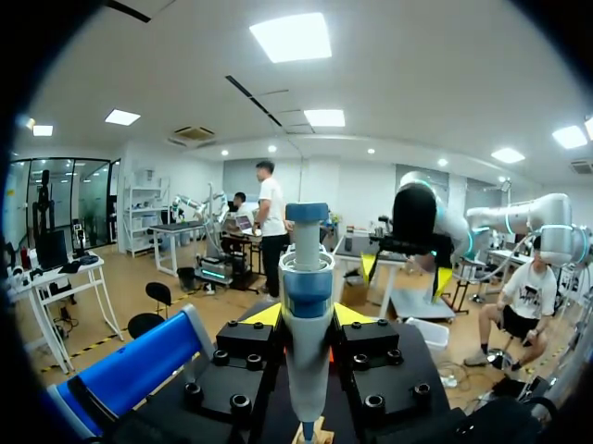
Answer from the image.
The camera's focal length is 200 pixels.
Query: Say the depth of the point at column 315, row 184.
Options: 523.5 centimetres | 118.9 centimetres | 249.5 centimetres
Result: 523.5 centimetres
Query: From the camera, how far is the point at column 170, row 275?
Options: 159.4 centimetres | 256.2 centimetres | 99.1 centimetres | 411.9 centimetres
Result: 256.2 centimetres
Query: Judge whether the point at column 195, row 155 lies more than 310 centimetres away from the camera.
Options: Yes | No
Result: Yes
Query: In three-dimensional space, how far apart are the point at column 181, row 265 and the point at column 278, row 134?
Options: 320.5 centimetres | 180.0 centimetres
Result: 320.5 centimetres
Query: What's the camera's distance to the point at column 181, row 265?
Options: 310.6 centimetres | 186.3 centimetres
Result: 310.6 centimetres
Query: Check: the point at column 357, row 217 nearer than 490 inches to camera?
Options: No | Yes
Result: Yes
